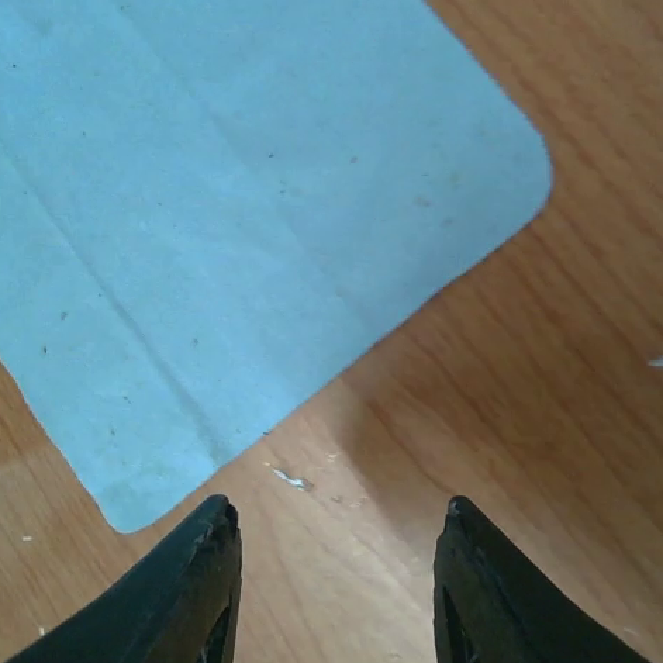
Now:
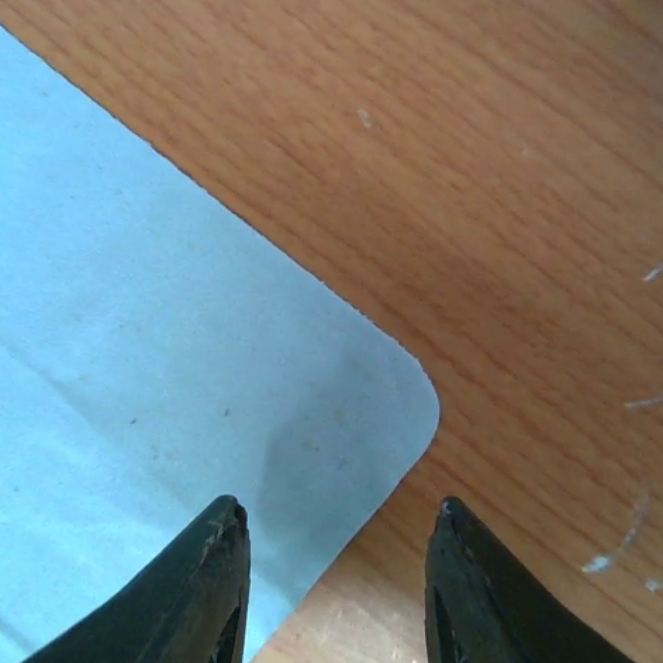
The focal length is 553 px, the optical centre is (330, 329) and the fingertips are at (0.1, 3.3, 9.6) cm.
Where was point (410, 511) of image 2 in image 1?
[499, 282]
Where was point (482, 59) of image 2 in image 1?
out of view
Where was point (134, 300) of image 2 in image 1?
[295, 48]
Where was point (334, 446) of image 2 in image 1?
[443, 205]
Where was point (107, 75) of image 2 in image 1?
out of view
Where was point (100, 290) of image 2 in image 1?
[268, 36]
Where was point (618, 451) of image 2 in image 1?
out of view
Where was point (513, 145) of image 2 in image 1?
out of view
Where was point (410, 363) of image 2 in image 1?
[532, 139]
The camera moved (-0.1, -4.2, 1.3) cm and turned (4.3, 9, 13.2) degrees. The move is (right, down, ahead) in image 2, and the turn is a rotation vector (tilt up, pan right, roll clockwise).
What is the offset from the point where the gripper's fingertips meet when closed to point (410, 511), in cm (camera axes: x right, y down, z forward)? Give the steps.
Same point in image 1: (499, 282)
Lens distortion: small
Corrected for the turn = (499, 282) rotated by (-4.3, -9, -13.2) degrees = (398, 298)
Shift in y = 298 - 511 = -213 px
Pixels from centre = 298 - 329 = -31 px
Depth = (focal length * move down - pixels from centre * move ahead) / shift = (553 * (-4.2) - (-31) * 1.3) / (-213) = (-2322.6 - (-40.3)) / (-213) = -2282.3 / (-213) = 10.7 cm
Right of the camera = (x - centre x) * depth / focal length = (410 - 330) * 10.7 / 553 = 1.5 cm
Down from the camera = (y - centre y) * depth / focal length = (511 - 329) * 10.7 / 553 = 3.5 cm
From the fingertips = (right, down, depth) - fingertips = (1.5, 3.5, 10.7) - (0.1, 3.3, 9.6) = (1.4, 0.2, 1.1) cm
Between the fingers? maybe
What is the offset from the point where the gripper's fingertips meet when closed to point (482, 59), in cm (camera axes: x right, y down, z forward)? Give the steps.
Same point in image 1: out of view, so can't triangulate
Depth ≈ 9.9 cm
Right of the camera = (x - centre x) * depth / focal length = (482 - 330) * 9.9 / 553 = 2.7 cm
Down from the camera = (y - centre y) * depth / focal length = (59 - 329) * 9.9 / 553 = -4.8 cm
From the fingertips = (right, down, depth) - fingertips = (2.7, -4.8, 9.9) - (0.1, 3.3, 9.6) = (2.6, -8.1, 0.3) cm
Between the fingers? no
